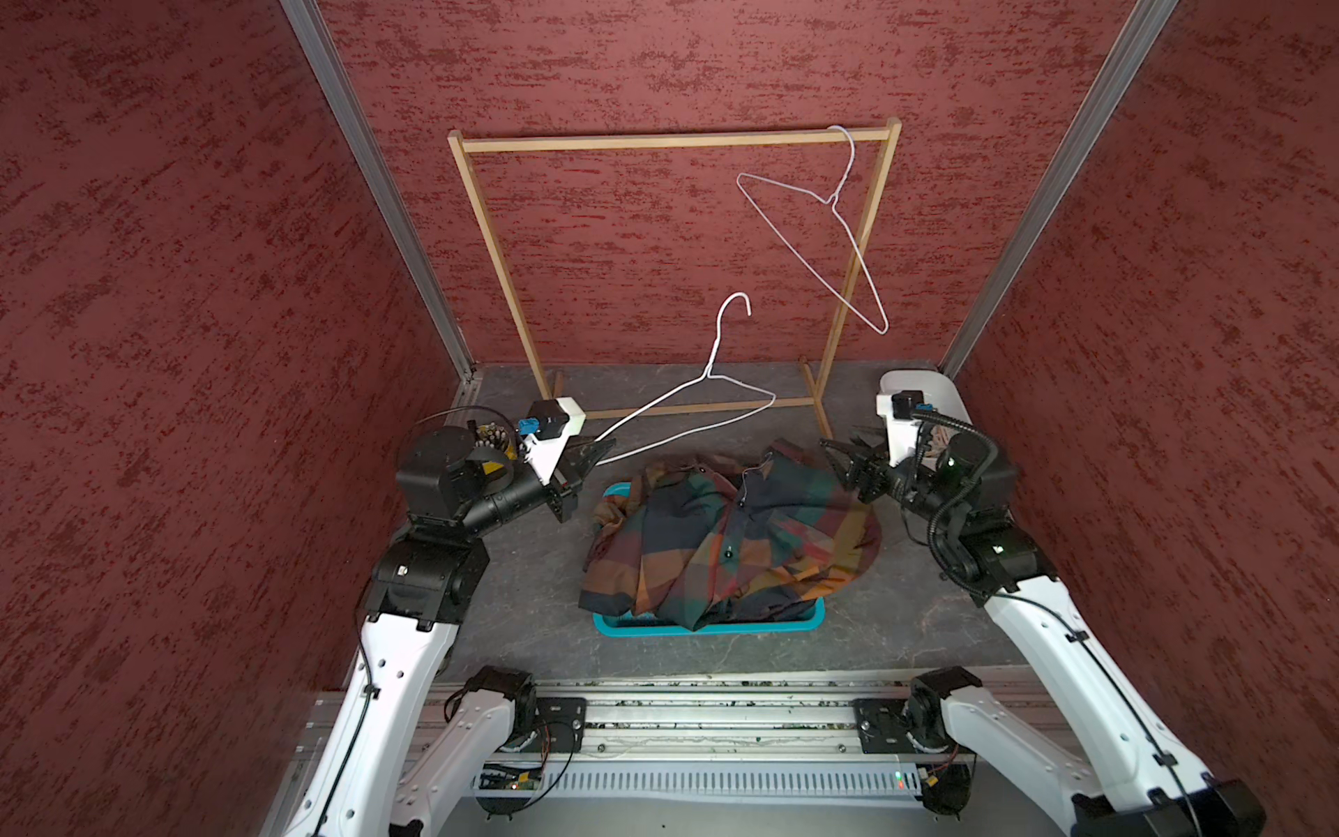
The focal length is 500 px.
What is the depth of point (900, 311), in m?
1.133
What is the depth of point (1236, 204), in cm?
61.5
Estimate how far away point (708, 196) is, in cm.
92.1
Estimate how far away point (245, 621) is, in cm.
64.6
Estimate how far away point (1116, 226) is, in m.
0.792
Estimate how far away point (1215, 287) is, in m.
0.641
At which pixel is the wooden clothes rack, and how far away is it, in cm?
(466, 142), 67.3 cm
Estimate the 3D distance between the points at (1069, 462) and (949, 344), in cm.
41.3
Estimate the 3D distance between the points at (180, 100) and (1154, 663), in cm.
142.6
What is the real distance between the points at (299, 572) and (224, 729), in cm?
19.3
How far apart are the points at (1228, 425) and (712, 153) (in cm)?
81.4
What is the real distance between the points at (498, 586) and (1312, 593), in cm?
107.0
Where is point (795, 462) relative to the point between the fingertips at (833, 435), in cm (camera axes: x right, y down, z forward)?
-3.8, 4.4, 7.1
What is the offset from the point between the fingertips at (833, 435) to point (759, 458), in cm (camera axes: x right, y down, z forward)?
-9.2, 4.1, 9.7
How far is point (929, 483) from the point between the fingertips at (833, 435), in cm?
15.2
